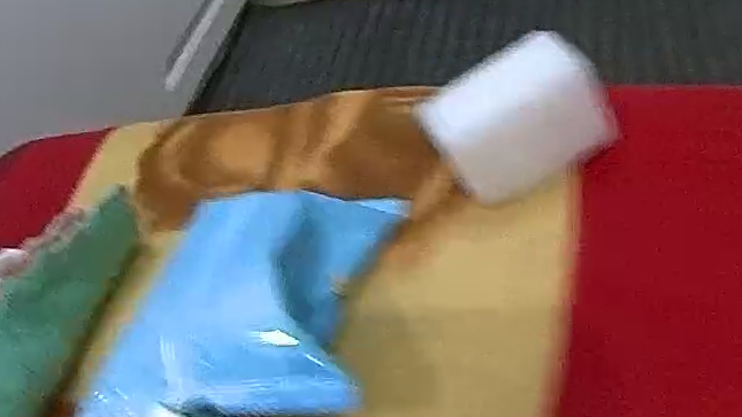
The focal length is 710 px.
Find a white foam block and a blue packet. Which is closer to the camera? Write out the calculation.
White foam block: pixel (519, 117), depth ≈ 23.4 cm
Blue packet: pixel (231, 330), depth ≈ 20.1 cm
Depths: 20.1 < 23.4
Closer to the camera: blue packet
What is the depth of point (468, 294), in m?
0.24
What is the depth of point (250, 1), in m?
1.44
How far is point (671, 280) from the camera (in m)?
0.22
